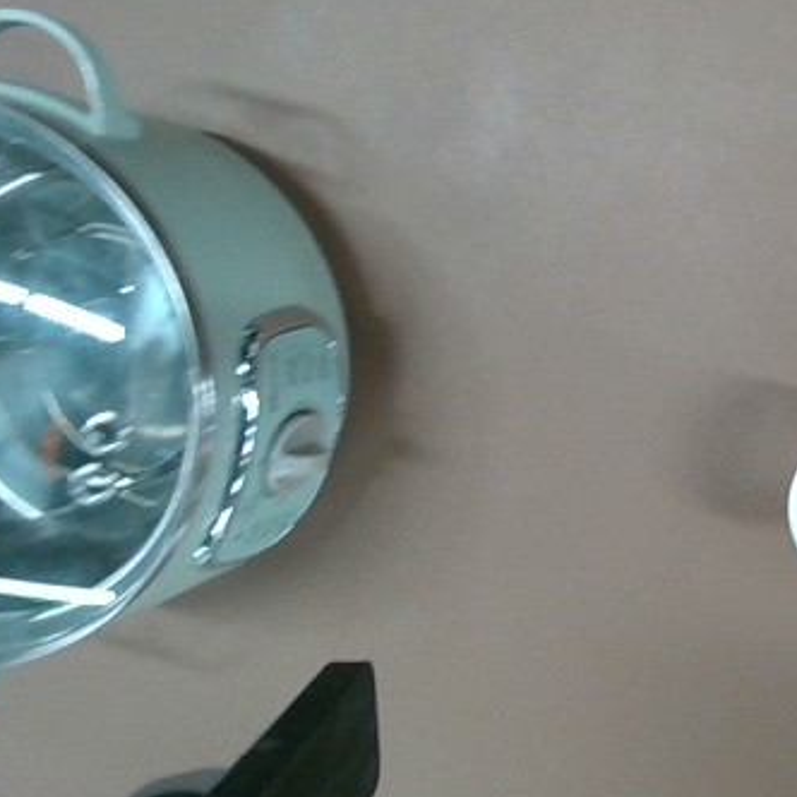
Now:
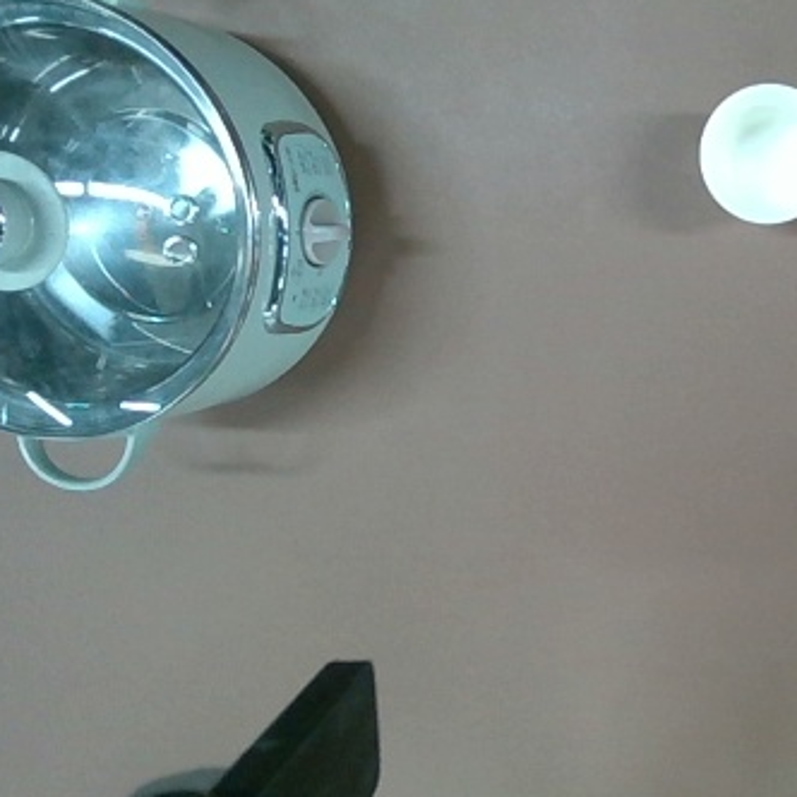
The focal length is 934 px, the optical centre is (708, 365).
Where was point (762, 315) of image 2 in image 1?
out of view
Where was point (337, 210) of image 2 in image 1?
[323, 421]
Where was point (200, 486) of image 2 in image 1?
[96, 657]
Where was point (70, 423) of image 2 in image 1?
out of view
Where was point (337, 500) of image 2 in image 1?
[253, 717]
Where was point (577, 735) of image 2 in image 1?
out of view
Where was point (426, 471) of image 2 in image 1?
hidden
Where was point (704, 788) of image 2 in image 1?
out of view
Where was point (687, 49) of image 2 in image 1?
out of view
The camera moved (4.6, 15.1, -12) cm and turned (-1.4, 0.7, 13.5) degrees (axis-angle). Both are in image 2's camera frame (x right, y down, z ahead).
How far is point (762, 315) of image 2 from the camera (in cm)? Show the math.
Same point in image 1: out of view, so can't triangulate
Depth ≈ 61.9 cm
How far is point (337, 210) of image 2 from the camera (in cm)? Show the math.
Same point in image 1: (323, 421)
Lens distortion: small
Corrected for the turn = (323, 421) rotated by (1.4, -0.7, -13.5) degrees = (332, 488)
Parallax in y = 488 - 210 = 278 px
Pixels from centre = 488 - 365 = 123 px
Depth = (focal length * move down - pixels from centre * move ahead) / parallax = (934 * 15.1 - 123 * (-12)) / 278 = (14103.4 - (-1476)) / 278 = 15579.4 / 278 = 56.0 cm
